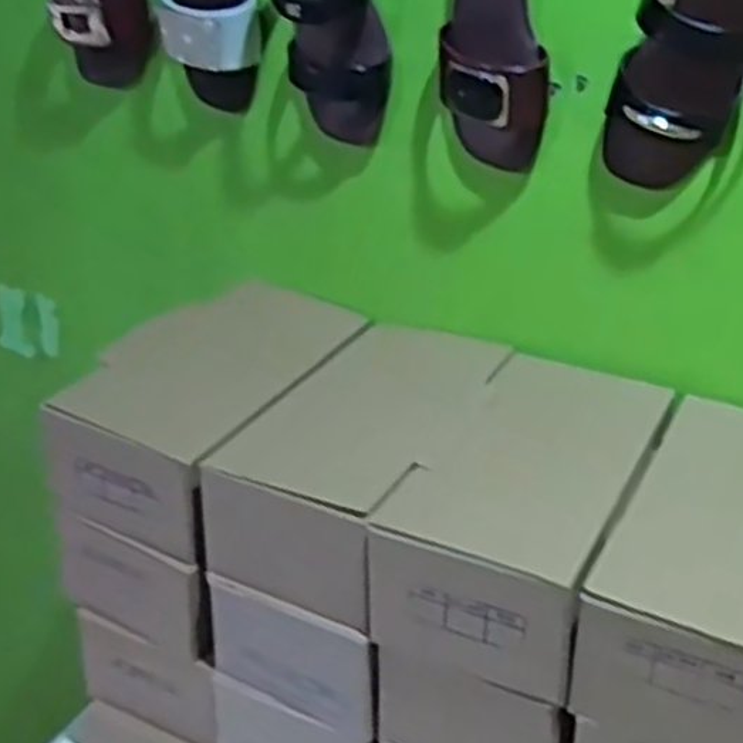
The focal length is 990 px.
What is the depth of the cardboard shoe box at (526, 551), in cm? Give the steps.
Endpoints: (560, 363), (452, 668)
True size ≈ 24.2 cm
Apparent size = √((560 - 452)² + (668 - 363)²) = 324 px
Distance = focal length × true size / apparent size = 990 × 24.2 / 324 = 73.9 cm
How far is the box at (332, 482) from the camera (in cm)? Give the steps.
Endpoints: (404, 327), (268, 595)
True size ≈ 24.8 cm
Apparent size = √((404 - 268)² + (595 - 327)²) = 301 px
Distance = focal length × true size / apparent size = 990 × 24.8 / 301 = 81.6 cm
